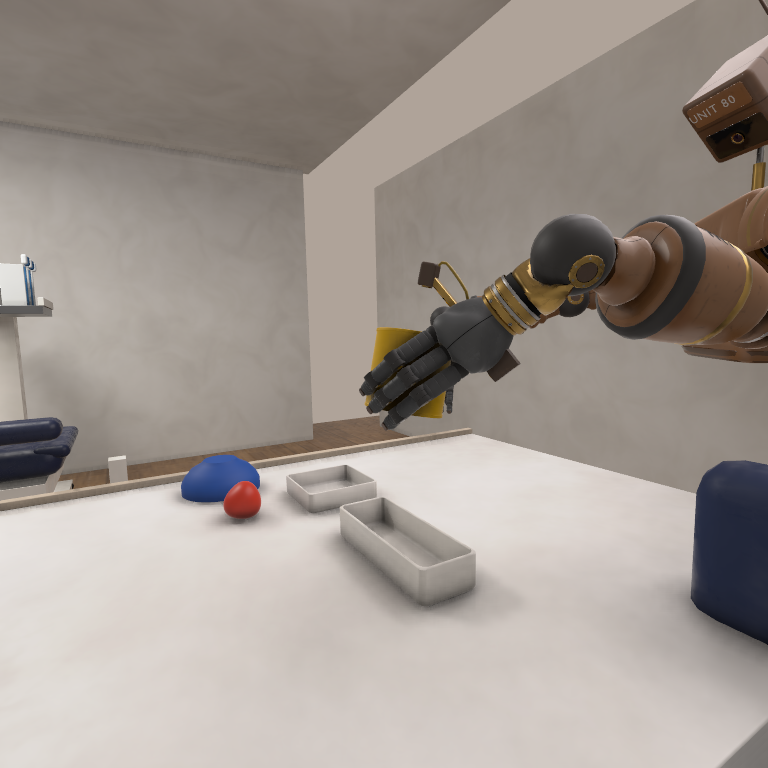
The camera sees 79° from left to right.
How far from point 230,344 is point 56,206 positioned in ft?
6.100

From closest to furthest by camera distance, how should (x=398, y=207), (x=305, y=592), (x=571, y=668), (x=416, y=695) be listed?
(x=416, y=695)
(x=571, y=668)
(x=305, y=592)
(x=398, y=207)

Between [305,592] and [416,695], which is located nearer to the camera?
[416,695]

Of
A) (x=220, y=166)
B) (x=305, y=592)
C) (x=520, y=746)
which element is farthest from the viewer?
(x=220, y=166)

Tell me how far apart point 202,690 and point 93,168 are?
194.31 inches

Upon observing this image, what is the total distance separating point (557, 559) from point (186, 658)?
1.455 feet

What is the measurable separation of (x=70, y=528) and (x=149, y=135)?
4.437m

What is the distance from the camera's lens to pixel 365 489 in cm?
81.0

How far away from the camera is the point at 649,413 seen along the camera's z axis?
2.928m

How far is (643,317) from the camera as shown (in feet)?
1.442

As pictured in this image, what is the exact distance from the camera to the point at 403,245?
5231 mm

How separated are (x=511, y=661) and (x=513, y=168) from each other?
3.999 meters

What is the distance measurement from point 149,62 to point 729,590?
3.908 m

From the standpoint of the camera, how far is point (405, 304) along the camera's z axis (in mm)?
5286

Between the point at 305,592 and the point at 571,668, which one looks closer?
the point at 571,668

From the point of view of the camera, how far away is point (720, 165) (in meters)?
2.492

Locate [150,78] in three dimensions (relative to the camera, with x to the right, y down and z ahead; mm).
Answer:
(-1616, -2114, 3188)

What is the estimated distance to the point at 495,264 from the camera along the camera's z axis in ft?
13.133

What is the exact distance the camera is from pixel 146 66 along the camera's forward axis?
3.046 m

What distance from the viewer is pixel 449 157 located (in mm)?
4427

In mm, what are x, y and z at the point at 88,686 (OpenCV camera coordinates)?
(-255, 261, 397)

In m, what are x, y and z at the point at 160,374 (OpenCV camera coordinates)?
(-2.185, -0.093, 4.505)

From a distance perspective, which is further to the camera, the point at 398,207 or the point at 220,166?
the point at 398,207
